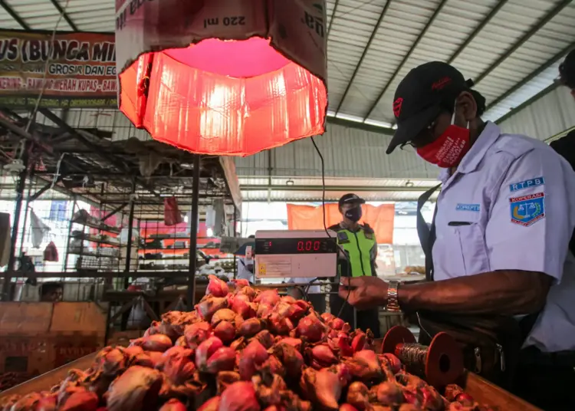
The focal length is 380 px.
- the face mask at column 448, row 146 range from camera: 39.6 inches
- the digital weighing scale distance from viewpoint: 43.8 inches
